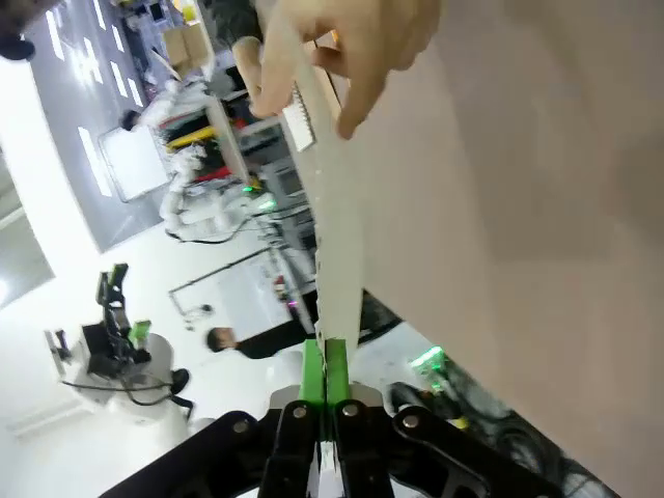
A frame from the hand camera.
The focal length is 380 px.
Query: How far is pixel column 285, row 288 from me, looking through this camera? Answer in meters. Digits only.
Result: 2.835
Query: What's the distance to pixel column 72, row 377 from the camera position? Answer in meters. Digits only.
Result: 0.409
Query: Tell me how far into the scene pixel column 638, row 321 sits, measured from the camera. Answer in meters. Digits only.
Result: 0.180
